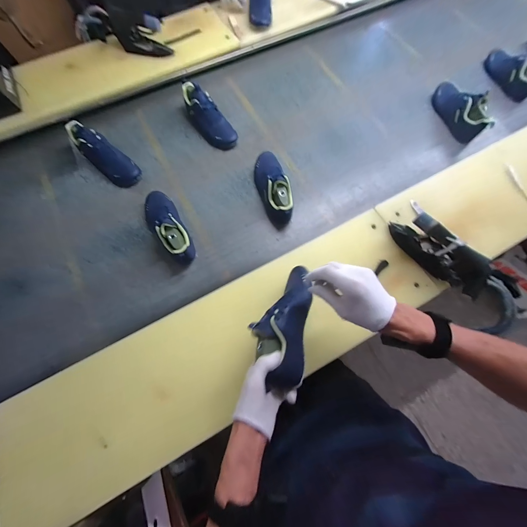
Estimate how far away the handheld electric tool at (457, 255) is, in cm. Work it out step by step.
Edge pixels: (413, 221), (516, 297)
True size across the line of sight ~ 29.1 cm
Apparent size = sqrt((516 - 413)**2 + (297 - 221)**2) = 128 px
Focal length ~ 230 px
Depth = focal length * true size / apparent size = 230 * 29.1 / 128 = 52.3 cm
